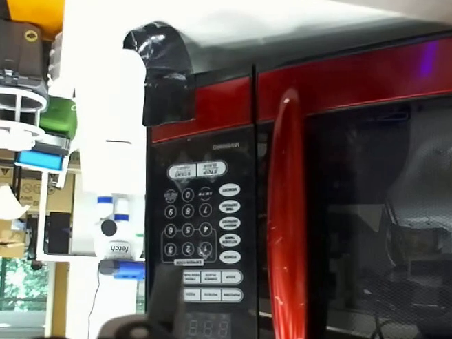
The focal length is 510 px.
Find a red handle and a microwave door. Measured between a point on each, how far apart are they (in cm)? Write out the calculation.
Red handle: at (287, 248), depth ≈ 33.7 cm
Microwave door: at (450, 213), depth ≈ 33.2 cm
Offset across the image ≈ 10.8 cm
Depth offset = 33.7 - 33.2 = 0.5 cm
Distance = √(offset across the image² + depth offset²) = √(10.8² + 0.5²) = 10.8 cm
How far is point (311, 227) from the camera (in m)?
0.371
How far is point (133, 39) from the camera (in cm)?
40.5
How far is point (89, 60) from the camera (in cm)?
46.1
